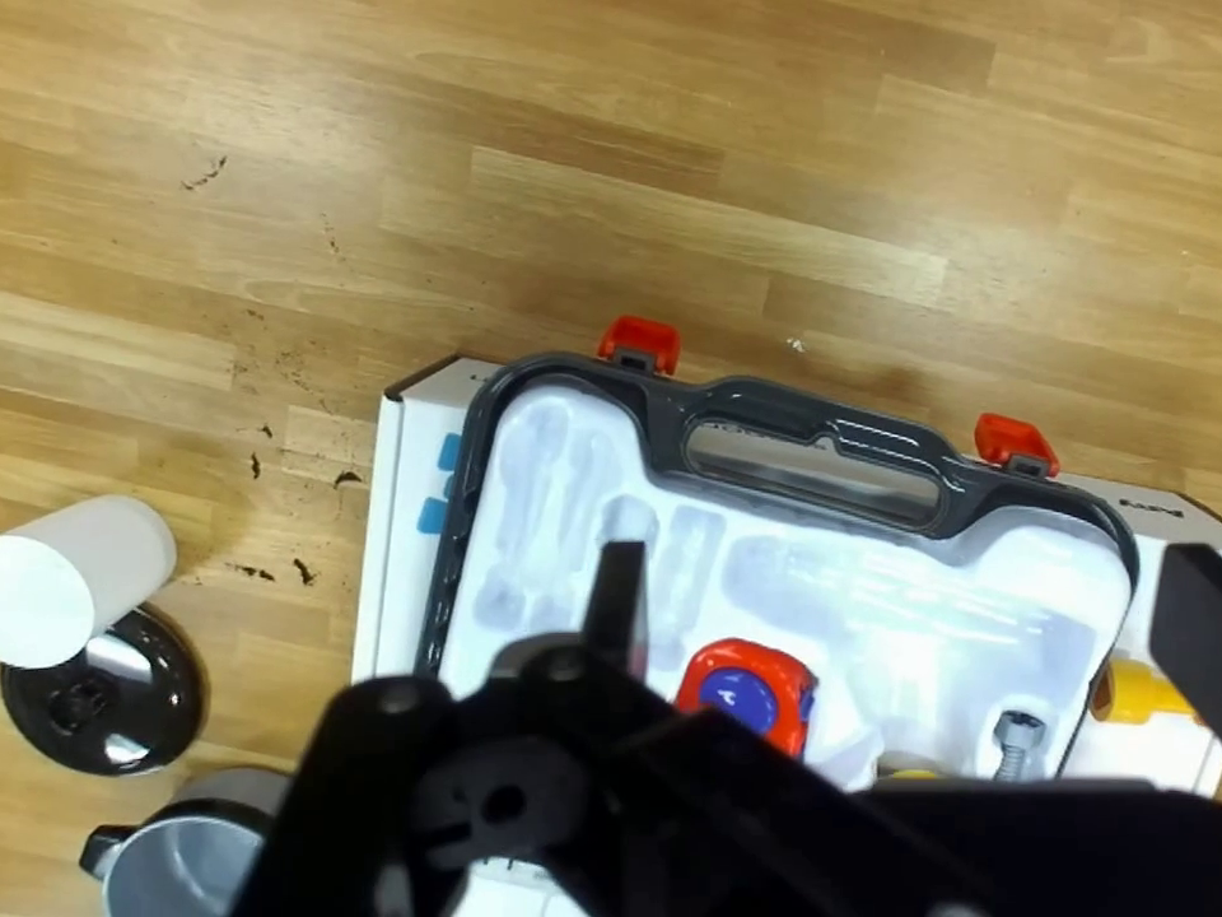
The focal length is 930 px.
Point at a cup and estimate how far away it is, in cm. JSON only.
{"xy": [49, 581], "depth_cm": 47.6}
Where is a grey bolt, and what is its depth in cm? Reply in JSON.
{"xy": [1016, 730], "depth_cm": 39.4}
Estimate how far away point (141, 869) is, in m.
0.552
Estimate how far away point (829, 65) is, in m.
0.478
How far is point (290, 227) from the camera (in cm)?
50.7
